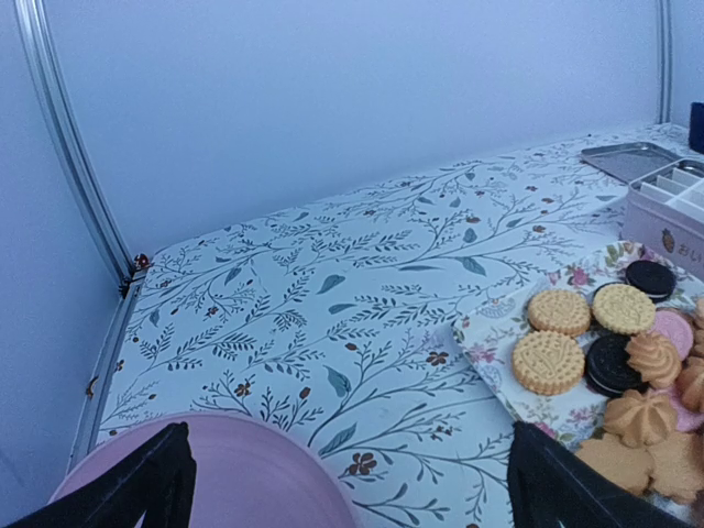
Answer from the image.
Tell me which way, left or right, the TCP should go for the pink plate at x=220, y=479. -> Left.
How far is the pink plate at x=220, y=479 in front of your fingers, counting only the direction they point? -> 1.8 in.
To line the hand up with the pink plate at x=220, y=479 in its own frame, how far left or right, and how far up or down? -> Left 2.9 in / down 4.1 in.
